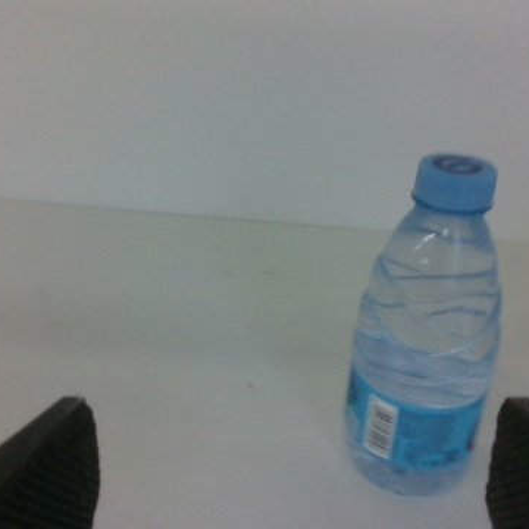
Does the blue cap have a width larger than 6 centimeters?
No

Camera-to-blue cap range? Report lengths in centimetres. Answer in a sentence.
I'd estimate 25.6 centimeters.

